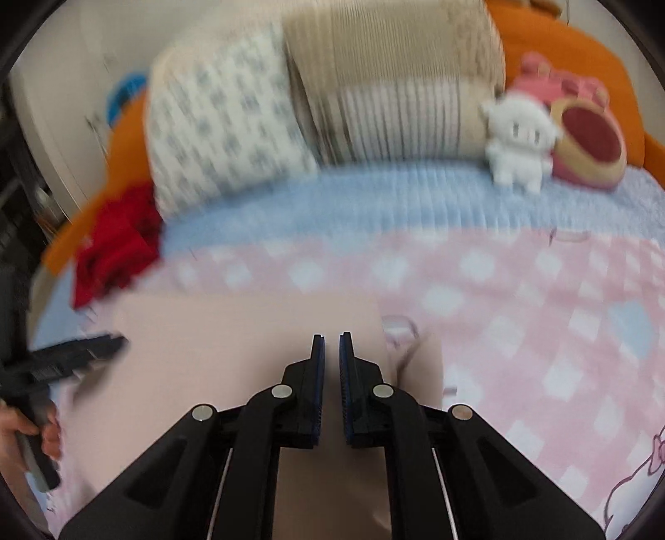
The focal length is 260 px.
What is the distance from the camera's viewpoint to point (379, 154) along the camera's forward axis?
1.320ft

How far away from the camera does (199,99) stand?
0.365 m

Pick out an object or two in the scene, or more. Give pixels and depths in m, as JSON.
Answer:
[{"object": "white plush toy", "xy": [518, 137], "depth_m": 0.275}]

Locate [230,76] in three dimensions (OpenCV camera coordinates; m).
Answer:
(-0.196, -0.383, 0.349)

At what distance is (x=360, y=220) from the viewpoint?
332 millimetres

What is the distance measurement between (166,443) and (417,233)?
0.980ft

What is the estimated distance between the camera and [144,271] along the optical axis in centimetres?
38.6

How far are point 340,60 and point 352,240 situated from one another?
30.6 cm

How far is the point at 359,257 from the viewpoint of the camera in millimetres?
289

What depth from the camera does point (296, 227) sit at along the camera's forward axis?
0.356 metres

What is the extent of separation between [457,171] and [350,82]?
0.756 feet

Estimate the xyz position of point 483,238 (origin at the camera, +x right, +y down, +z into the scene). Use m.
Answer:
(0.177, -0.044, 0.261)

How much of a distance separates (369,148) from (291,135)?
0.482 ft

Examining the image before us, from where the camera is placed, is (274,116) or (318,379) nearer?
(318,379)

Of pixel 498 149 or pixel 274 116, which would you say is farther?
pixel 274 116

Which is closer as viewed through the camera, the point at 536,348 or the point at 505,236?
the point at 536,348

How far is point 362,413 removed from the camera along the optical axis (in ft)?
0.229

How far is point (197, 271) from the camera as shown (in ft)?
1.119
